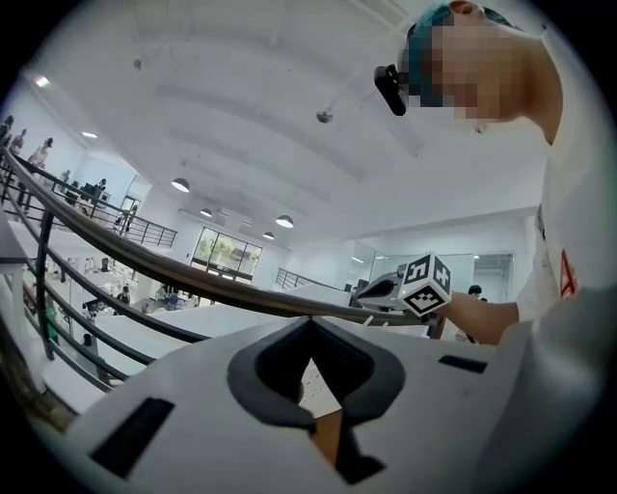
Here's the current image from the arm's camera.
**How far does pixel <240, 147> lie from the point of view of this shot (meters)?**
3.246 m

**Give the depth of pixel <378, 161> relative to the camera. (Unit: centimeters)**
267.0 cm

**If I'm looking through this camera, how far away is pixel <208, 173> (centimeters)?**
424.7 cm

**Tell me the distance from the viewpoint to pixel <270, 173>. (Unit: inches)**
156.2 in

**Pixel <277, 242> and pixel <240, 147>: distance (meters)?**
4.325 m

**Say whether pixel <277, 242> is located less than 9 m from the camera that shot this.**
Yes

